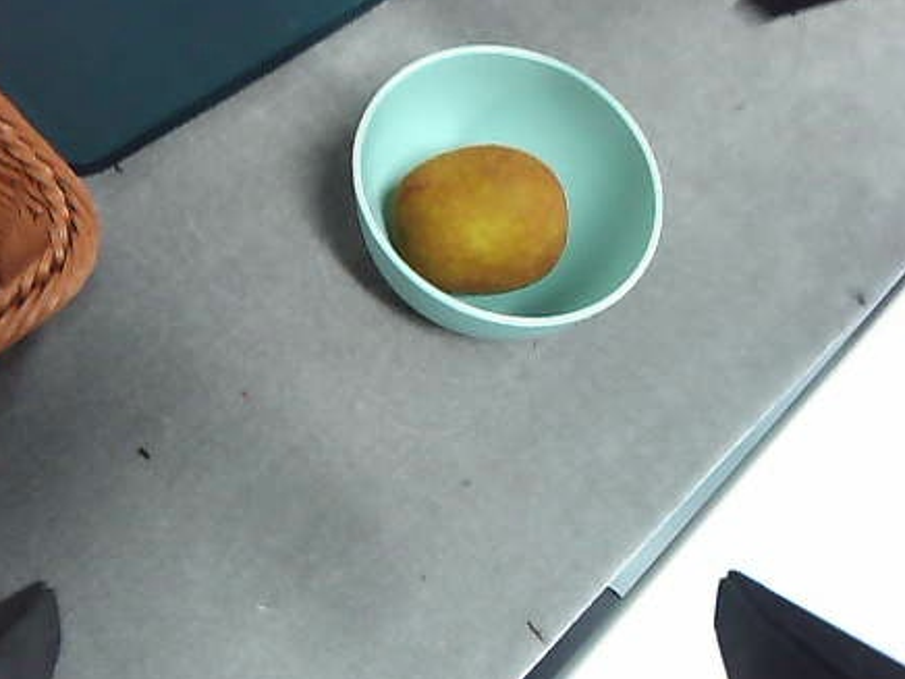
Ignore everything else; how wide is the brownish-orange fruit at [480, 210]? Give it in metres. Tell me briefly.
The brownish-orange fruit at [480, 210] has a width of 0.068 metres.
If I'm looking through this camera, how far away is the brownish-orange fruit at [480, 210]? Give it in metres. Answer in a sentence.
Along the camera's viewing axis, the brownish-orange fruit at [480, 210] is 0.354 metres out.
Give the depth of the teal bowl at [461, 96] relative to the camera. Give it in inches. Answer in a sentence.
The teal bowl at [461, 96] lies at roughly 15.2 inches from the camera.
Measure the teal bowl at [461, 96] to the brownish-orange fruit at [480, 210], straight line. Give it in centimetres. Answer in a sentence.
The actual distance between the teal bowl at [461, 96] and the brownish-orange fruit at [480, 210] is close to 6.1 centimetres.
